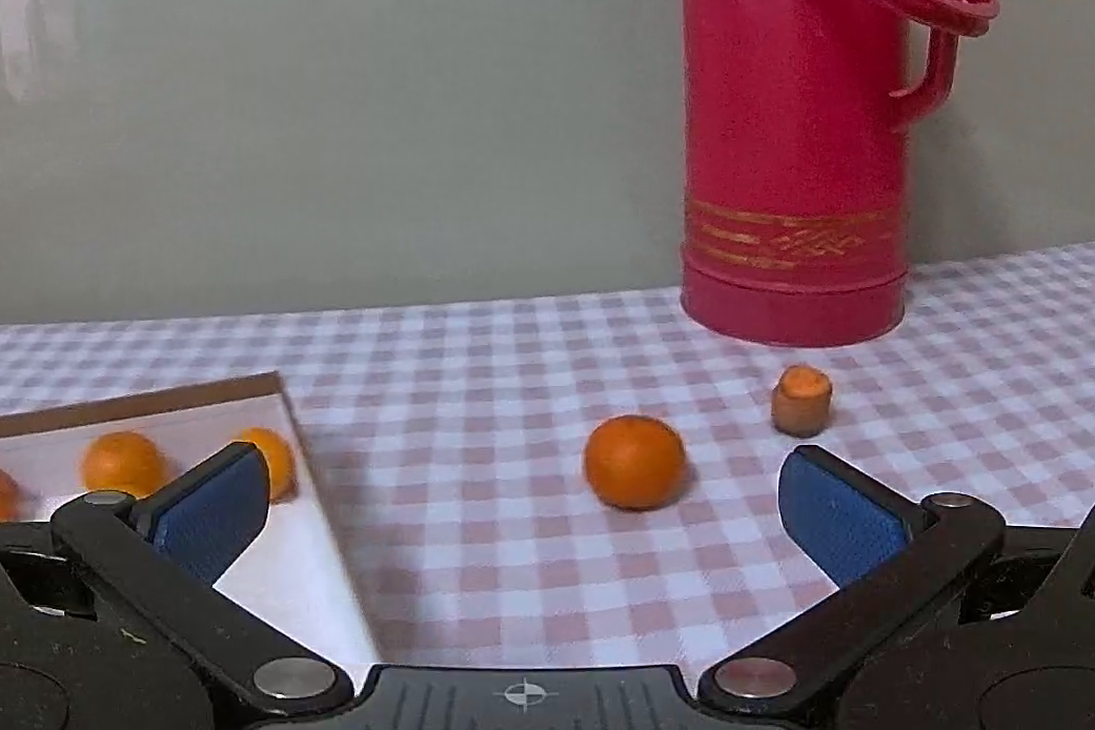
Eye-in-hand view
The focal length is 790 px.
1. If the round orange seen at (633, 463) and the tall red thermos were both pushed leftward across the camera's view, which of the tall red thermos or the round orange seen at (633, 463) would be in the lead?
The round orange.
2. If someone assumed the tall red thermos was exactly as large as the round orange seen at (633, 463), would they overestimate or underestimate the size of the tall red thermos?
Underestimate.
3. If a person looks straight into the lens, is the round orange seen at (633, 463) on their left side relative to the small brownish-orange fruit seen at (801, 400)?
No.
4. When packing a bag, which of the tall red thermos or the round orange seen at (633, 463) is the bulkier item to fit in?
The tall red thermos.
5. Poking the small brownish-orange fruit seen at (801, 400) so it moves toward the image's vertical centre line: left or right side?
Right.
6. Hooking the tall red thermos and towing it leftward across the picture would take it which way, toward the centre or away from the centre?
Toward the centre.
